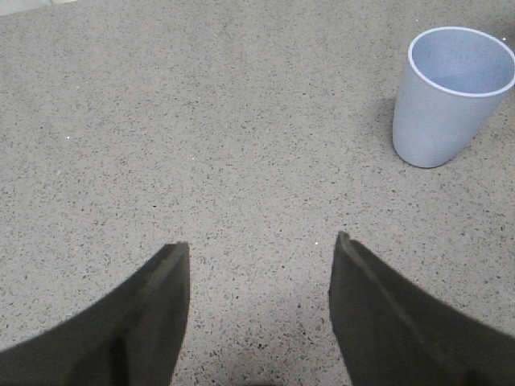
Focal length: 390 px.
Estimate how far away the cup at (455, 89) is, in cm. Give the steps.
Real span ≈ 11.5 cm
Edge pixels: (437, 166), (470, 29)
Span in pixels = √((470 − 437)² + (166 − 29)²) = 141 px
Distance = focal length × real span ÷ span in pixels = 390 × 11.5 ÷ 141 = 31.8 cm
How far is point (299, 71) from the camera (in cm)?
45.1
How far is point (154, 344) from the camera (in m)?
0.09
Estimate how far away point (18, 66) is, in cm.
47.9
